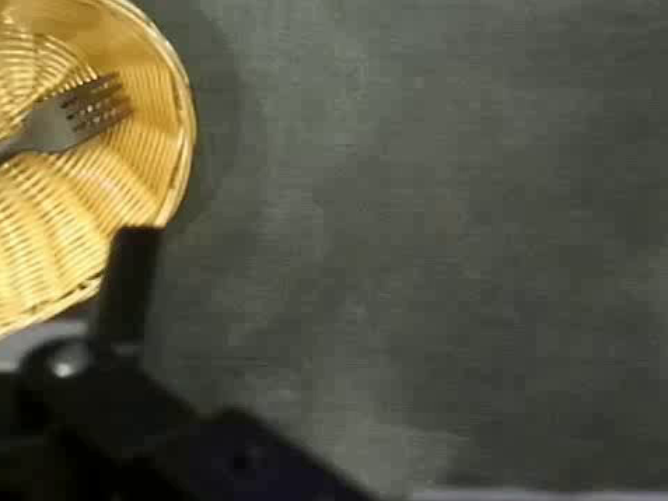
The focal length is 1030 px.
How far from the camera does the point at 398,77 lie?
0.494 metres

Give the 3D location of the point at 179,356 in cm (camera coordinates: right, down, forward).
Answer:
(-8.0, 5.4, 52.8)

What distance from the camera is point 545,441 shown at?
1.898ft

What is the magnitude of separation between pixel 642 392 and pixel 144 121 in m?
0.308

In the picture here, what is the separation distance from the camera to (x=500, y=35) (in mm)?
495

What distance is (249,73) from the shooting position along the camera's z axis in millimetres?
482

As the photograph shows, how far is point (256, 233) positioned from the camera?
0.511 metres

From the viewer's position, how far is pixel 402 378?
1.815ft

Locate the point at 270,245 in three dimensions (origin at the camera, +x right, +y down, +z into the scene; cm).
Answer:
(-3.2, -0.3, 51.5)

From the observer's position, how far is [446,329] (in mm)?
546

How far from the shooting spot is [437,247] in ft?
1.735

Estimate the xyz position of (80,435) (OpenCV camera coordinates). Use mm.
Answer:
(-25, 18, 102)

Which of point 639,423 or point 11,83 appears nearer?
point 11,83

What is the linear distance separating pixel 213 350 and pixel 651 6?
276 millimetres

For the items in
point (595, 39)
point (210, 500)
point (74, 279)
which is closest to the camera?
point (210, 500)

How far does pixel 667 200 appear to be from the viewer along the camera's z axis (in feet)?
1.759

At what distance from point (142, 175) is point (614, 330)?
266mm

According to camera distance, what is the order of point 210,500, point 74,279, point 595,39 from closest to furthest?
point 210,500 < point 74,279 < point 595,39

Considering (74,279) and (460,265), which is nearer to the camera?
(74,279)

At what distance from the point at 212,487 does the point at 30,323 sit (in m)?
0.381

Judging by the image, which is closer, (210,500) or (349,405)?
(210,500)

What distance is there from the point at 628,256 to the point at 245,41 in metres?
0.228

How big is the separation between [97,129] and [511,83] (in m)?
0.201
